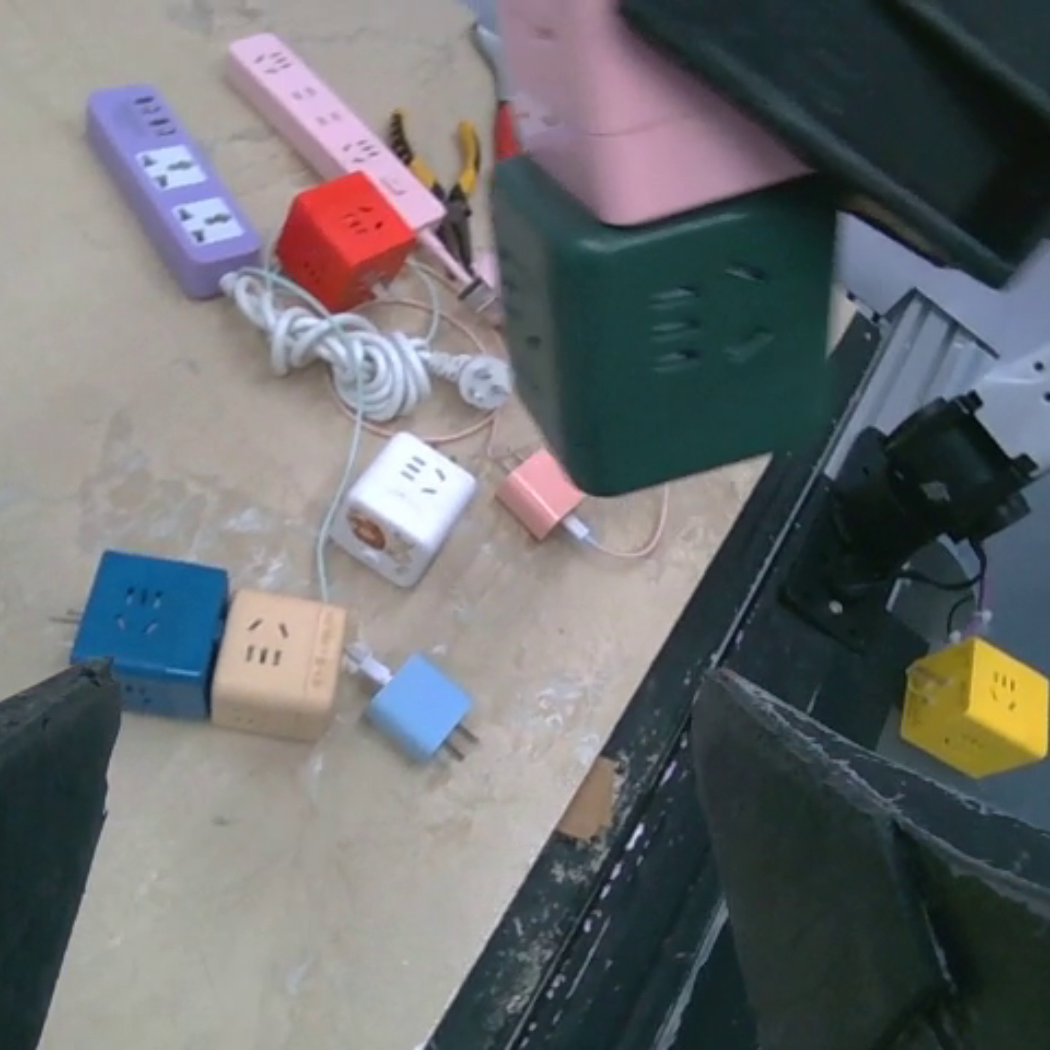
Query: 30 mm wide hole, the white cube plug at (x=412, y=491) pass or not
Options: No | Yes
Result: No
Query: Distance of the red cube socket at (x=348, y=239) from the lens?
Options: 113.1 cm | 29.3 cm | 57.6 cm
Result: 57.6 cm
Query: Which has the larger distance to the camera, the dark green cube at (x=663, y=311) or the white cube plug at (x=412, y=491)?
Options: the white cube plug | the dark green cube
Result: the white cube plug
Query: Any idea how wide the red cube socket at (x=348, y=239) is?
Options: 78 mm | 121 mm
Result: 78 mm
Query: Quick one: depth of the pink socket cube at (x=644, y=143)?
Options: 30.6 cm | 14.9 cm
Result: 14.9 cm
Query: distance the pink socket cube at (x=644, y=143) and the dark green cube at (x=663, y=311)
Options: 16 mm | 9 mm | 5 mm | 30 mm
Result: 30 mm
